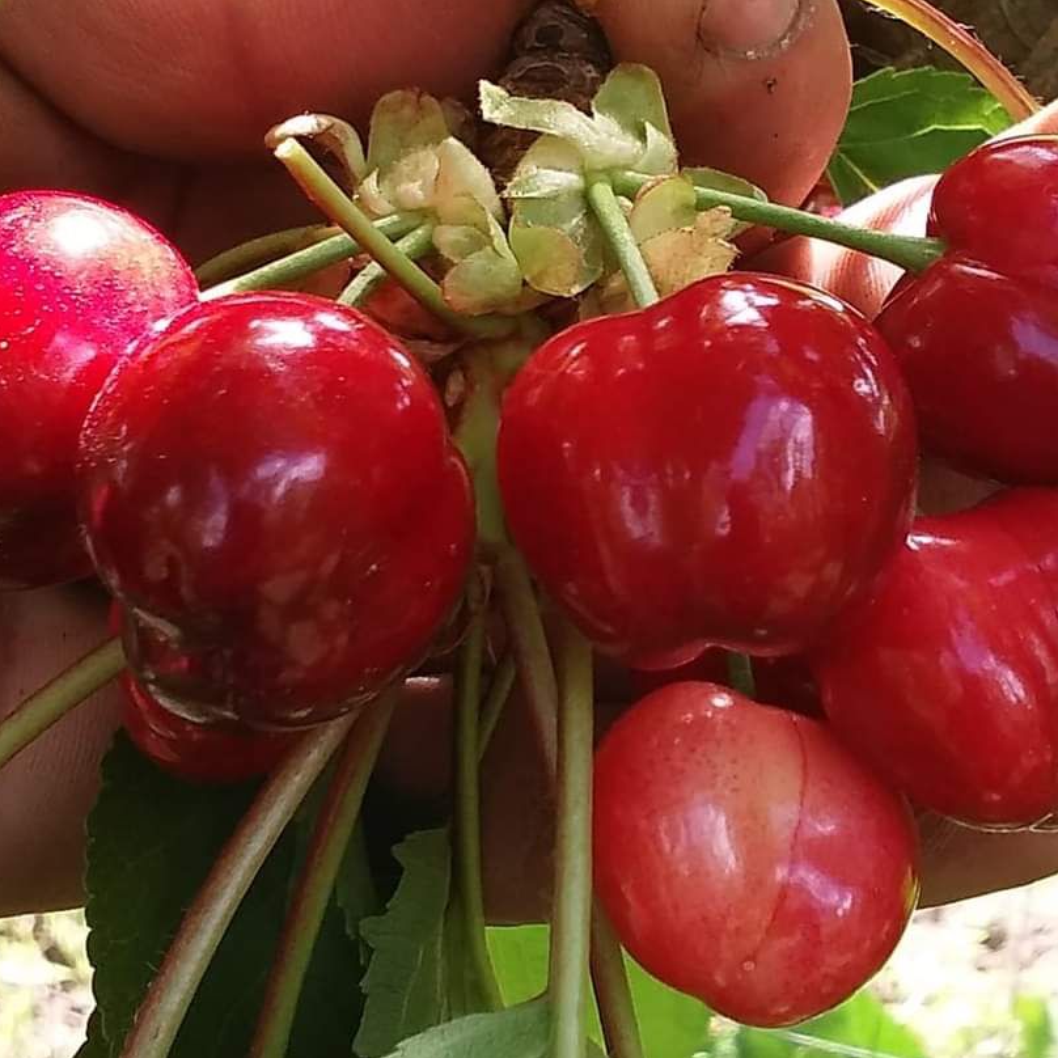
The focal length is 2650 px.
What's the difference between how far the cherry stem at pixel (620, 1041) is and how far the red cherry at pixel (273, 508) is from the camera?
~2.3 cm.

what is distance of the long cherry stalk at pixel (300, 938) to the camera
~17.4 cm.

Please estimate how far the long cherry stalk at pixel (300, 938) lies from point (157, 817).
~2.0 cm.

Give the range difference of point (157, 817) relative to point (551, 460).
~3.4 cm.

